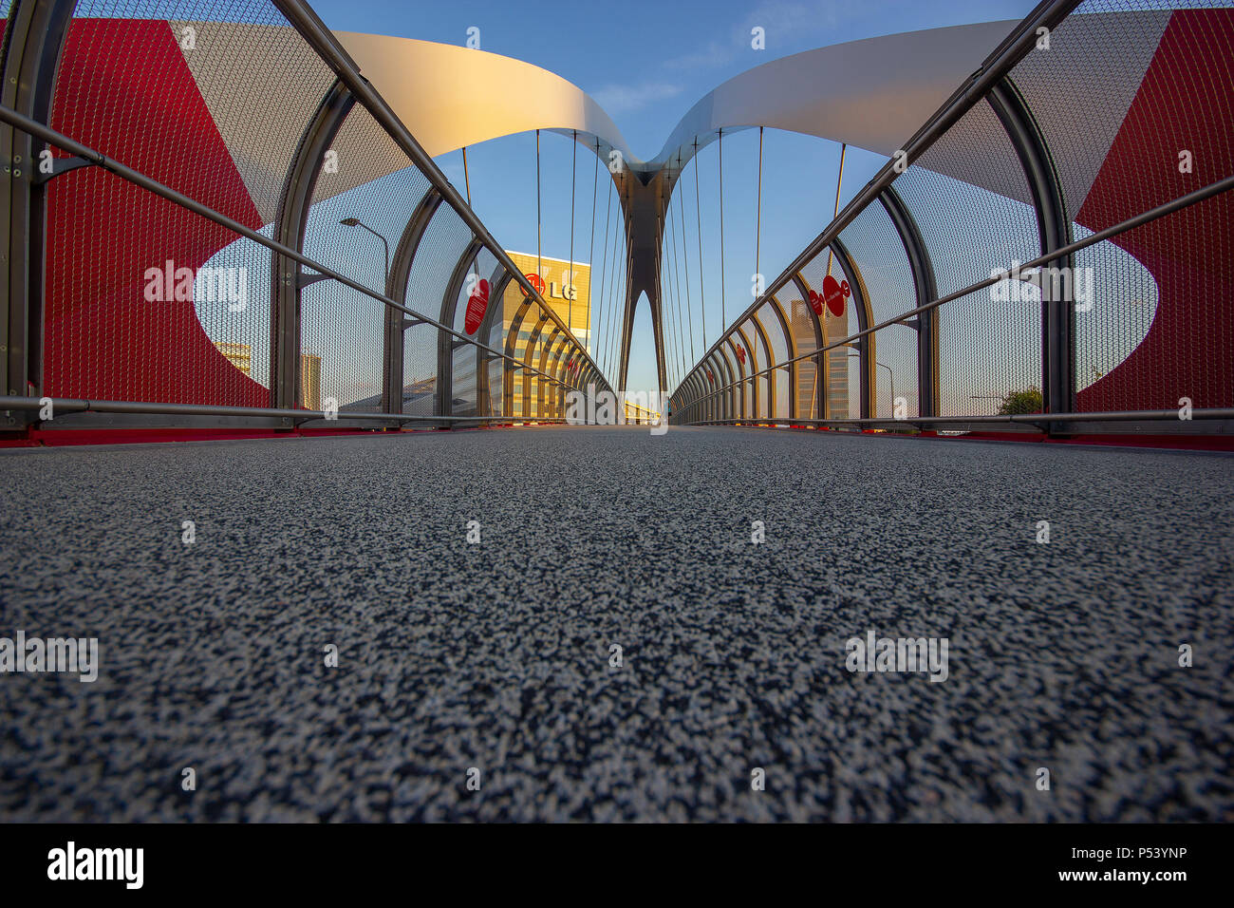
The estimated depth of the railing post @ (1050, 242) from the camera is 3.59 m.
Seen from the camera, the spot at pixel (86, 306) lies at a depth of 2.93 m.
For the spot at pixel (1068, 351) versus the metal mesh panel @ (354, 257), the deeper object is the metal mesh panel @ (354, 257).
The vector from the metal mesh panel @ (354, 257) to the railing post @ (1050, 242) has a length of 4.40 m.
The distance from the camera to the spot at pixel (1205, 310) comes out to 3.01 m.
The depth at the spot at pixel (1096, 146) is 3.55 m.
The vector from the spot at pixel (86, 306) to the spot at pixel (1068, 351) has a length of 5.04 m.
